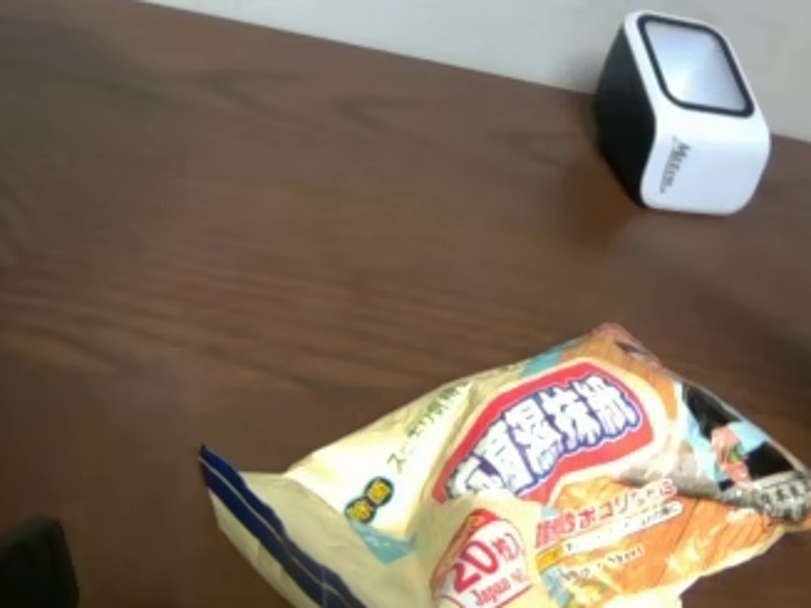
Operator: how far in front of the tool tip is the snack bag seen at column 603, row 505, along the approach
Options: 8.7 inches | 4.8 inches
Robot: 4.8 inches
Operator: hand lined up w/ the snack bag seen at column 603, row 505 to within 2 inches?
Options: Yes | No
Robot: No
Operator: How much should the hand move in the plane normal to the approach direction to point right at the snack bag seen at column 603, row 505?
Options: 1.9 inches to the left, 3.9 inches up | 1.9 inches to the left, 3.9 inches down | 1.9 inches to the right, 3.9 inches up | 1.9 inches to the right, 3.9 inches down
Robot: 1.9 inches to the right, 3.9 inches down
